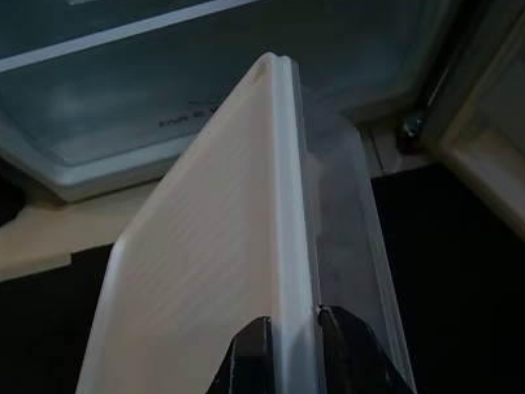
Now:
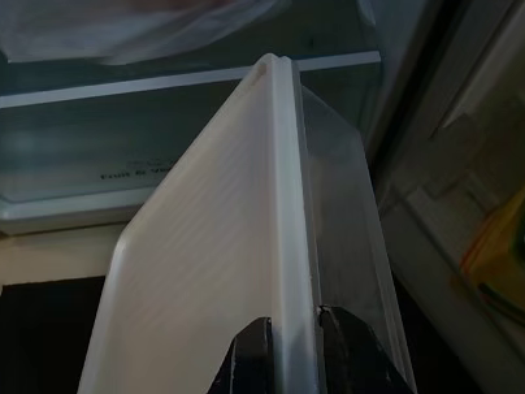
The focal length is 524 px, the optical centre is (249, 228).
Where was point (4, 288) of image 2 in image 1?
[72, 255]
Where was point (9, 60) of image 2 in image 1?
[71, 2]
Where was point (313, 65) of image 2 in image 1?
out of view
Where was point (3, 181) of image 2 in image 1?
[62, 143]
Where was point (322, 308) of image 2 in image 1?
on the gripper
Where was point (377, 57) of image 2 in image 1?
out of view
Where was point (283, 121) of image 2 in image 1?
moved
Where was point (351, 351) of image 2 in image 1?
on the gripper
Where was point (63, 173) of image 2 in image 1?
[121, 126]
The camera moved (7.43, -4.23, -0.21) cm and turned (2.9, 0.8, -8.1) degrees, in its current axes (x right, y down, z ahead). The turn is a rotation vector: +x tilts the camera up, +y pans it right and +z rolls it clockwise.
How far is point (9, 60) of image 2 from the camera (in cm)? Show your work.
Match in image 1: (71, 2)
Lens distortion: small
Corrected for the turn = (71, 2) rotated by (-2.9, -0.8, 8.1) degrees = (98, 9)
Shift in x = 98 − 9 = 89 px
Pixels from centre = 98 − 249 = -151 px
Depth = (focal length × move right − pixels from centre × move ahead) ÷ shift = (524 × 7.43 − (-151) × (-0.21)) ÷ 89 = (3893.32 − 31.71) ÷ 89 = 3861.61 ÷ 89 = 43.4 cm
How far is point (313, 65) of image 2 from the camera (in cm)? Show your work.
Match in image 1: out of view, so can't triangulate
Depth ≈ 43.7 cm
